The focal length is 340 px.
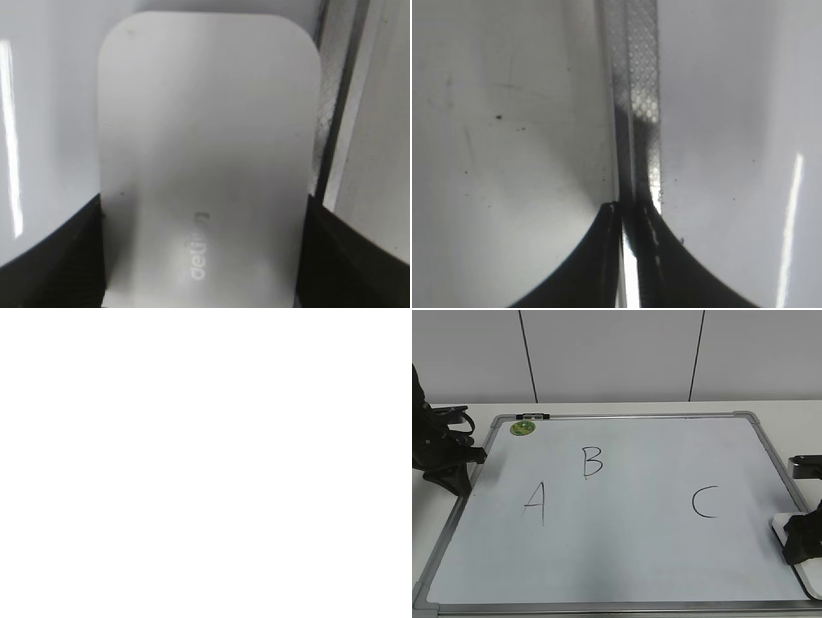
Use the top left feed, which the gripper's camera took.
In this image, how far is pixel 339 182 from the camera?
13.1 centimetres

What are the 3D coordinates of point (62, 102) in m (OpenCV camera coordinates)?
(-0.056, -0.020, 0.133)

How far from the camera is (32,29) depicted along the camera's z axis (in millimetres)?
125

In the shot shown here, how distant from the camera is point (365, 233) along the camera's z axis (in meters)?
0.146

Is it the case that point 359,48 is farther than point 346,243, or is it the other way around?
point 359,48

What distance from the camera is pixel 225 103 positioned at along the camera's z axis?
92mm

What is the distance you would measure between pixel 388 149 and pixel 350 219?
3.3 cm

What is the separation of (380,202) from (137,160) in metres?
0.104

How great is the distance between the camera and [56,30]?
0.124 metres

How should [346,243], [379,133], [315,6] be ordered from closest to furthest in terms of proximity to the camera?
[346,243] < [315,6] < [379,133]

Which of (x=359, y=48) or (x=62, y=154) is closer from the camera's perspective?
(x=359, y=48)

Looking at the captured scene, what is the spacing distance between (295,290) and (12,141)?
0.122m

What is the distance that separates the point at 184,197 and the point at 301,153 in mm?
36

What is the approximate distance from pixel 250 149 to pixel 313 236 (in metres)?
0.029

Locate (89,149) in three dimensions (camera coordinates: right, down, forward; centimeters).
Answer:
(-4.7, -0.2, 13.8)

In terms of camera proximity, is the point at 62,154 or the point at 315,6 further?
the point at 62,154

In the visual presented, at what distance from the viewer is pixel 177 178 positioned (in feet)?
0.318

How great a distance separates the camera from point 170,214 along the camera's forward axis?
0.099 m

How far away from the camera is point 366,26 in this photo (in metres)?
0.116

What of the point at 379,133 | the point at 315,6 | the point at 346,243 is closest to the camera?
the point at 346,243

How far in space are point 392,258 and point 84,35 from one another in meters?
0.120

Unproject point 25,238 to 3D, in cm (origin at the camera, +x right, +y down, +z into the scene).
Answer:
(-8.1, 3.8, 15.4)

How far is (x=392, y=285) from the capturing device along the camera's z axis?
66mm
